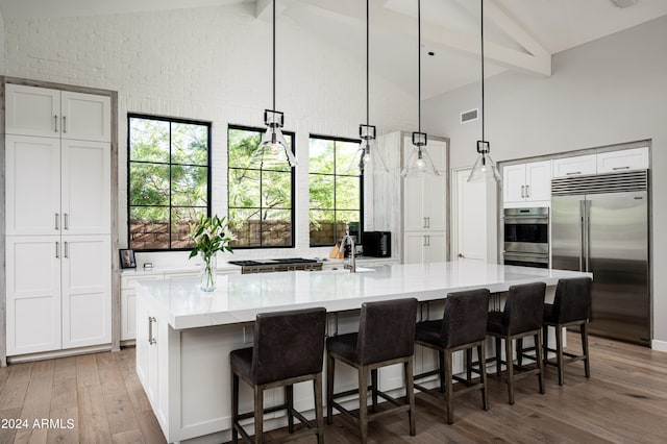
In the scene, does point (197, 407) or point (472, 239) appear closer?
point (197, 407)

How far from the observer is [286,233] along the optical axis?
6.43 meters

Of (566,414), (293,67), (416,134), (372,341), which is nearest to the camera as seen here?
(372,341)

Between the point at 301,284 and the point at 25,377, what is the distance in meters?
2.66

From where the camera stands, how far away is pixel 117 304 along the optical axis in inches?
182

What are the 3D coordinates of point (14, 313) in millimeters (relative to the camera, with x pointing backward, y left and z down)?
(-4219, 3022, 863)

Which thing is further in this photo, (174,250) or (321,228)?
(321,228)

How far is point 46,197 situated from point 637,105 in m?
6.24

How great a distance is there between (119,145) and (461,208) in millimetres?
4961

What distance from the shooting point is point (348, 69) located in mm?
6902

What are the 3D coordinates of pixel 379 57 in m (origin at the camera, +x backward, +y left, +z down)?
(-6.76, -0.70, -2.49)

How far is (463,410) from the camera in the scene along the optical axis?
3221 millimetres

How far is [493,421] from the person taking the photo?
303 cm

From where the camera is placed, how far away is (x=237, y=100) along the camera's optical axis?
5.93 metres

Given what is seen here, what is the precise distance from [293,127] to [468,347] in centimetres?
427

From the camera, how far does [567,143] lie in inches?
219

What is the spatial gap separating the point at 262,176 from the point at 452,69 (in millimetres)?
3233

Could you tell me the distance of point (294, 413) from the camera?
2.73 meters

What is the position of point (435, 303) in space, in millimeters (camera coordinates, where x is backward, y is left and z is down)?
(-3674, -837, 674)

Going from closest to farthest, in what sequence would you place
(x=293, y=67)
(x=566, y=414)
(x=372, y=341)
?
(x=372, y=341)
(x=566, y=414)
(x=293, y=67)

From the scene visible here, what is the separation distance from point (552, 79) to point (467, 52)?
134cm

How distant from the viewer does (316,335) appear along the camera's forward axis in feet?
7.98

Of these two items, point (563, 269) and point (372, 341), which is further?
point (563, 269)
